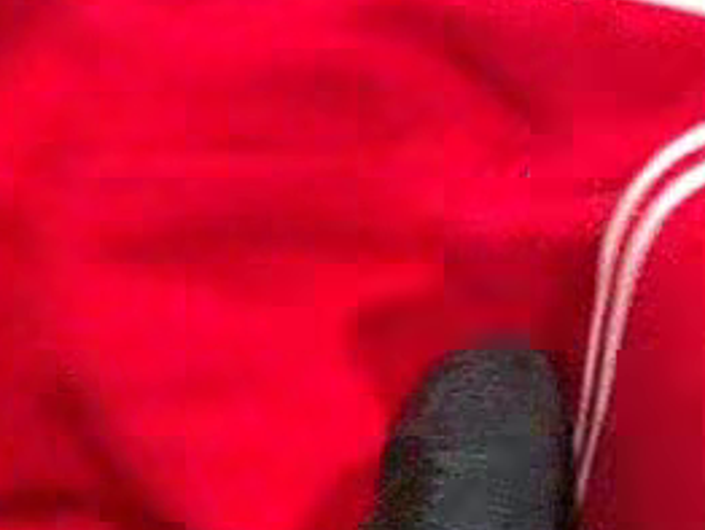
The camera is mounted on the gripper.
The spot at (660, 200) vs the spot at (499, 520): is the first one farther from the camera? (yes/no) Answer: yes
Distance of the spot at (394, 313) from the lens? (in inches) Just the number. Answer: 4.7
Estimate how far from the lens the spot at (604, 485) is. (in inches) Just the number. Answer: 3.0
